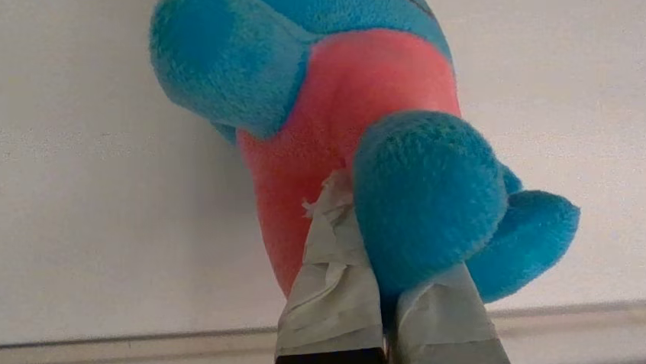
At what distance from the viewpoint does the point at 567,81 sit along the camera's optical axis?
10.96 inches

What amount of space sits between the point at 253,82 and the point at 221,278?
114 mm

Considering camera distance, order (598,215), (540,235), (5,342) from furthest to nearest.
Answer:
(598,215) → (5,342) → (540,235)

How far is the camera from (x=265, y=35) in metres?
0.125

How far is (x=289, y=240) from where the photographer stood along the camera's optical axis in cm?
14.0

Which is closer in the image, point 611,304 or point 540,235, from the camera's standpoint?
point 540,235

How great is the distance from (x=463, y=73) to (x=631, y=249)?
0.127 m

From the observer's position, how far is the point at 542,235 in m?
0.128

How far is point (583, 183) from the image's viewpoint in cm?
25.9

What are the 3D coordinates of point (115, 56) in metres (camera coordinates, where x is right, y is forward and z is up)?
(-0.098, 0.238, 0.059)

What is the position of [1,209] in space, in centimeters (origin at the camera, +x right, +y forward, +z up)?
(-13.5, 20.8, -1.2)

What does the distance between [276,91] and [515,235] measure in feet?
0.236

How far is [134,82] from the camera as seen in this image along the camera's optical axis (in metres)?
0.236

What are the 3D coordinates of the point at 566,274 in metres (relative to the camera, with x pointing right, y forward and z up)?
(0.121, 0.242, -0.046)

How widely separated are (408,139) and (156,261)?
0.490 ft

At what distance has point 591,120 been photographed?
27.3 cm

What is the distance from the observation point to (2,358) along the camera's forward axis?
0.194m

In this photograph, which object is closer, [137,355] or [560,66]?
[137,355]

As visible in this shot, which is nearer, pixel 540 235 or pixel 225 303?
pixel 540 235

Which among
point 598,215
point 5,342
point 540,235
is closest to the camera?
point 540,235

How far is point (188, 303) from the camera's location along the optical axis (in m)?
0.209

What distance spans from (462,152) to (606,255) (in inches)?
7.76

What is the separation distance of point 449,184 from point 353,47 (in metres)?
0.054
